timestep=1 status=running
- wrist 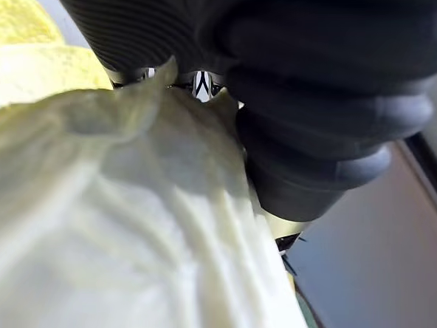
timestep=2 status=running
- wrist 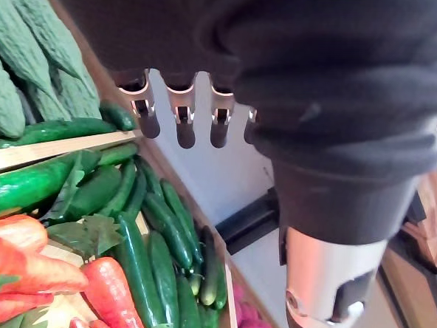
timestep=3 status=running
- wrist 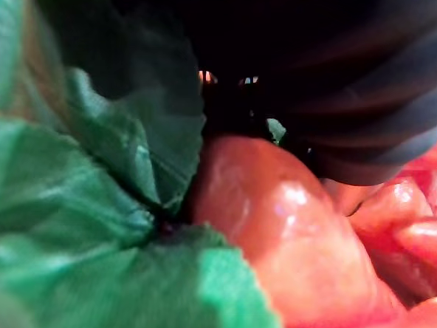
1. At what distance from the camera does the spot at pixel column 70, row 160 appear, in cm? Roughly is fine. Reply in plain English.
From the viewpoint of this photo, the spot at pixel column 70, row 160 is 4cm away.
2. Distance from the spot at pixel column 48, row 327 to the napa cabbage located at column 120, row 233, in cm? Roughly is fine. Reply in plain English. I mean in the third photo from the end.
The segment joining the napa cabbage located at column 120, row 233 and the spot at pixel column 48, row 327 has a length of 3cm.
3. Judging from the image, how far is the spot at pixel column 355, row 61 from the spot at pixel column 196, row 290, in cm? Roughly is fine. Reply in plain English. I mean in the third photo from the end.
Taking depth into account, the spot at pixel column 355, row 61 and the spot at pixel column 196, row 290 are 6cm apart.
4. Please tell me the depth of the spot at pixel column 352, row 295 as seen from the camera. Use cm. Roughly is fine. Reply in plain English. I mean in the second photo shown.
The distance between the lens and the spot at pixel column 352, row 295 is 9cm.
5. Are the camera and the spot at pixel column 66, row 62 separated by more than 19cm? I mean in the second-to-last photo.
yep
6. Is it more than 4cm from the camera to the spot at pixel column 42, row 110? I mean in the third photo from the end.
yep
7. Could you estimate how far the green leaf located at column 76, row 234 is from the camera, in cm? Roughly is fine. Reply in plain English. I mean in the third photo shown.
Relative to the camera, the green leaf located at column 76, row 234 sits at a depth of 4cm.
